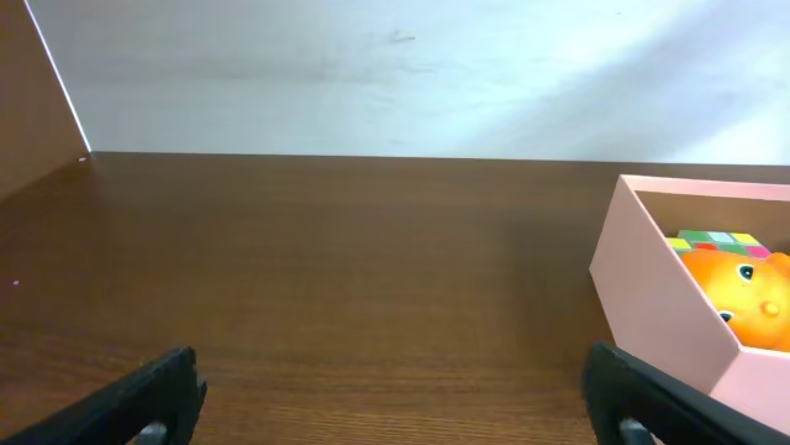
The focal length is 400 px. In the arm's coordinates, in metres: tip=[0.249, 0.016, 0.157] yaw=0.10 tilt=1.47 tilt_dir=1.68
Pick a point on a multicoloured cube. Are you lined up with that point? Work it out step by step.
Multicoloured cube: at (728, 241)
Going straight down, the gripper lands: below the picture
Error right in the picture ≈ 0.272 m
Error up in the picture ≈ 0.208 m
Picture right, in the arm's axes = (cos(yaw), sin(yaw)) = (cos(0.10), sin(0.10)) = (0.995, 0.100)
Picture up, in the arm's axes = (-sin(yaw), cos(yaw)) = (-0.100, 0.995)
Move = error right × picture right + error up × picture up = 0.272 × (0.995, 0.100) + 0.208 × (-0.100, 0.995) = (0.250, 0.234) m
Goal = tip + move = (0.249, 0.016) + (0.250, 0.234) = (0.499, 0.250) m
Distance to move = √(0.250² + 0.234²) = 0.342 m
Lined up (within 0.02 m)? 0.342 ≥ 0.02, so no
